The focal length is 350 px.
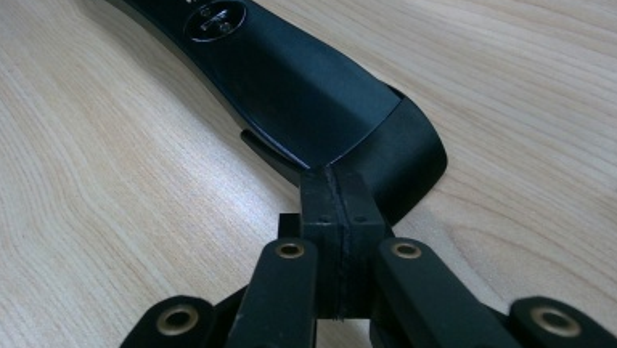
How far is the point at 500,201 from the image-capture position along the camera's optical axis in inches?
4.65

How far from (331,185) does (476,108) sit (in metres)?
0.082

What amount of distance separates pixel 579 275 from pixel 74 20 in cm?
23.9

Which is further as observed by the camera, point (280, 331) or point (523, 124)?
point (523, 124)

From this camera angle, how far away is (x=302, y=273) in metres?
0.061

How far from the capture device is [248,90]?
129 mm

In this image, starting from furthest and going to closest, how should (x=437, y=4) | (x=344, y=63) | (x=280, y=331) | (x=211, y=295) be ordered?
(x=437, y=4), (x=344, y=63), (x=211, y=295), (x=280, y=331)

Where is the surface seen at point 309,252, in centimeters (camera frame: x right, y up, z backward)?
(0.0, -1.5, -6.6)

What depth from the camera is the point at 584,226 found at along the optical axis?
0.113m

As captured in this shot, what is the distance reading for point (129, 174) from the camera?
13.0 centimetres

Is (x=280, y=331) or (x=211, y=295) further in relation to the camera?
(x=211, y=295)

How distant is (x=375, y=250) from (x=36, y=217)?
124 millimetres

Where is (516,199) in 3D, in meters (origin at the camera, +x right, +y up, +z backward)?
(0.069, -0.009, -0.118)

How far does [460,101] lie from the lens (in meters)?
0.138

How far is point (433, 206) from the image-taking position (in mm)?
119

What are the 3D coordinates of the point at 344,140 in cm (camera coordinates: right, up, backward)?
(1.2, 1.1, -11.6)

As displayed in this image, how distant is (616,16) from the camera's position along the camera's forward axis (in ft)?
0.507

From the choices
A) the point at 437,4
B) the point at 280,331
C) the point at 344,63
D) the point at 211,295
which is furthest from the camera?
the point at 437,4

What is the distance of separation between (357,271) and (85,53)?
16.6cm

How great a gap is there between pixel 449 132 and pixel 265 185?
0.232 feet

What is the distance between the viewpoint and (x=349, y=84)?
126 millimetres

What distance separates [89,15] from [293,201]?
0.498ft
